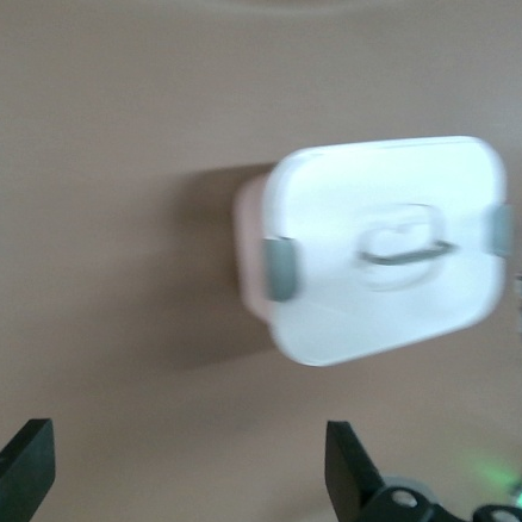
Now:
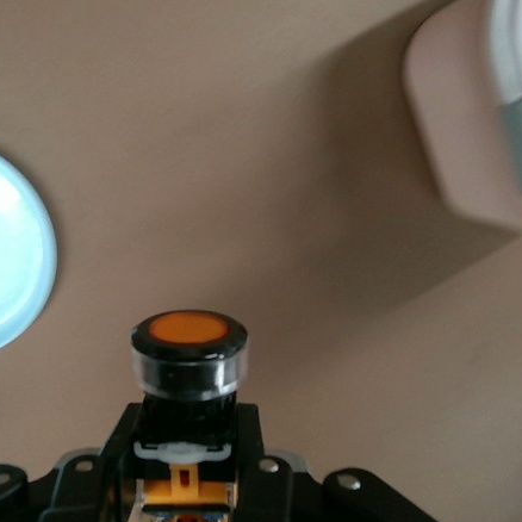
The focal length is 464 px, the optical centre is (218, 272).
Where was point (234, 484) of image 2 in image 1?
moved
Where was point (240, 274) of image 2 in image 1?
[78, 301]
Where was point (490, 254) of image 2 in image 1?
[268, 347]
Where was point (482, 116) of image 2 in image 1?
[260, 243]
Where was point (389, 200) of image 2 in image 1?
[205, 285]
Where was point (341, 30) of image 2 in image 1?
[202, 161]
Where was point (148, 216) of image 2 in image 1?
[22, 235]
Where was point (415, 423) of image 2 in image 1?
[182, 464]
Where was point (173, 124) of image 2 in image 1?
[65, 178]
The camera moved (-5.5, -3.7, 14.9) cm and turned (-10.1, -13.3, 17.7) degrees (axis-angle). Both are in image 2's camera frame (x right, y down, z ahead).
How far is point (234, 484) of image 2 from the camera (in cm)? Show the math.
Same point in image 1: it moved, so can't triangulate
Depth by eye: about 12.9 cm
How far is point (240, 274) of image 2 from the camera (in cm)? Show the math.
Same point in image 1: (78, 301)
Lens distortion: small
Without the rotation = (78, 301) rotated by (10.1, 13.3, -17.7) degrees = (191, 244)
Shift in x = 191 - 240 = -49 px
Pixels from centre = 191 - 218 = -27 px
Depth = (focal length * move right - pixels from centre * move ahead) / shift = (464 * (-5.5) - (-27) * 14.9) / (-49) = (-2552 - (-402.3)) / (-49) = -2149.7 / (-49) = 43.9 cm
